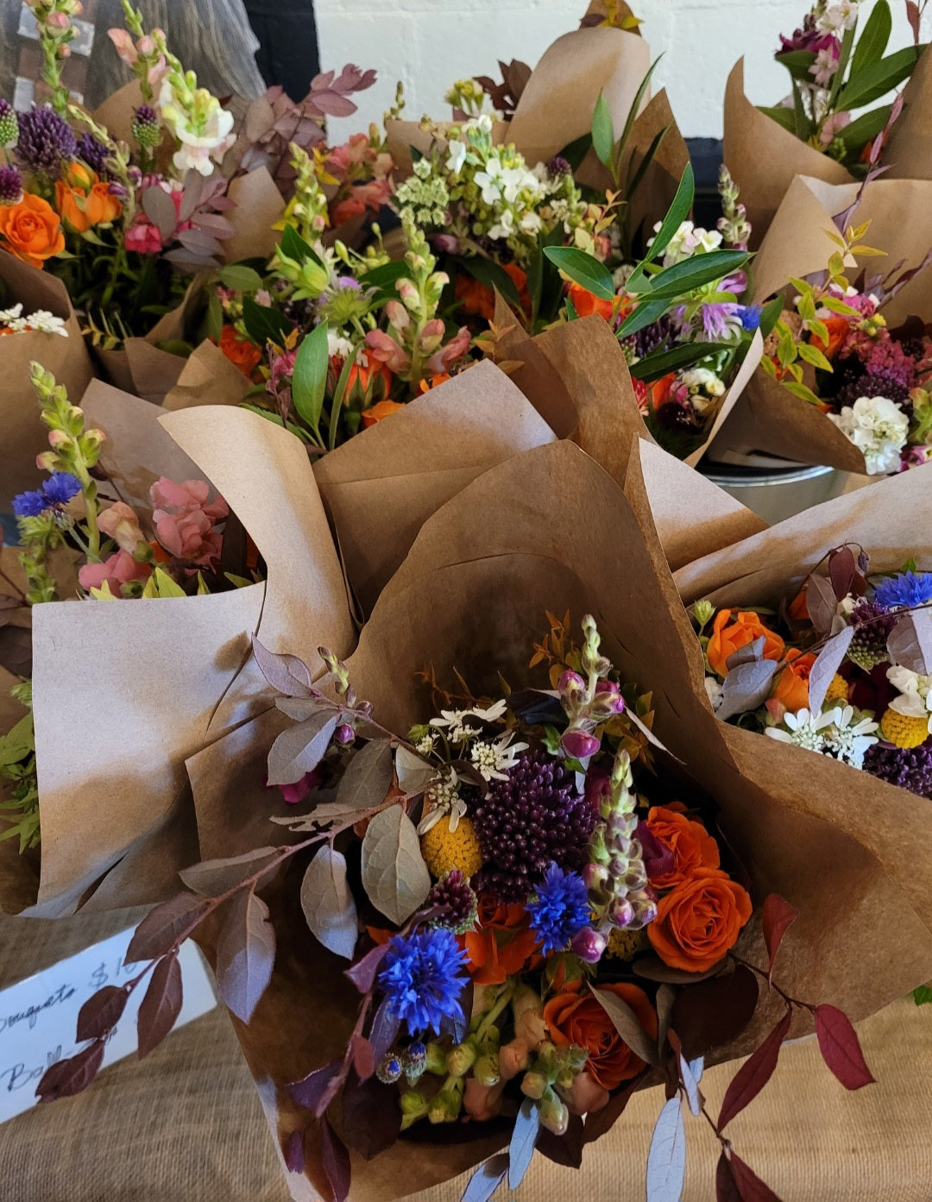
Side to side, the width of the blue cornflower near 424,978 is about 4.1 cm.
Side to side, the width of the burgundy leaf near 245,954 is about 2.3 cm.
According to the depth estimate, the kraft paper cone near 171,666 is 45.3 cm from the camera.
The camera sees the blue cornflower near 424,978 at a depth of 40.5 cm.
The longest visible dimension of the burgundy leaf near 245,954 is 5.1 cm.
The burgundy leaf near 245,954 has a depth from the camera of 41.3 cm.
